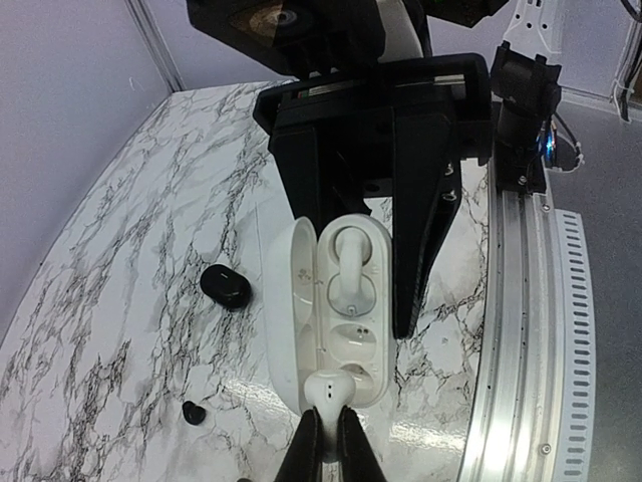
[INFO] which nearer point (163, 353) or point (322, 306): point (322, 306)
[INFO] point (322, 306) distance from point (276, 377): 0.027 meters
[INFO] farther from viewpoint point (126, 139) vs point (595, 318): point (126, 139)
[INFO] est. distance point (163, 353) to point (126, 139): 0.545 meters
